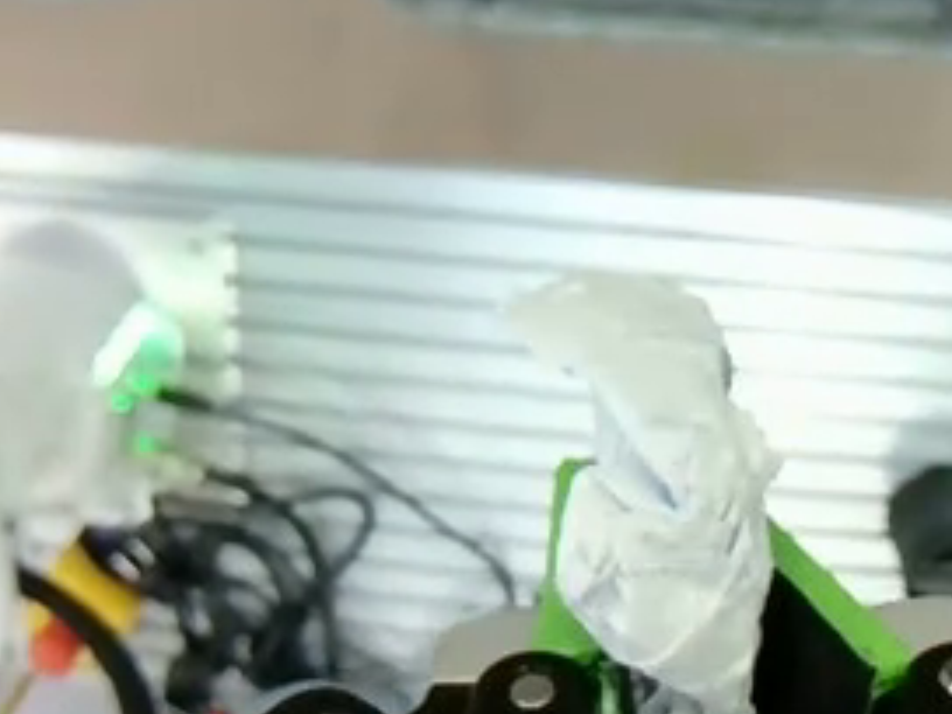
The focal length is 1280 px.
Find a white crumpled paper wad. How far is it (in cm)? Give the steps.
Pixel: (666, 467)
Opposite edges: (549, 572), (767, 537)
Apparent size = √((767 − 549)² + (572 − 537)²) = 221 px
Physical size ≈ 2.1 cm
Depth = focal length × physical size / apparent size = 1280 × 2.1 / 221 = 12.2 cm
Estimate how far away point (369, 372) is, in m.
0.83
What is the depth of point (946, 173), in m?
0.63
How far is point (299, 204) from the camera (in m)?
0.80
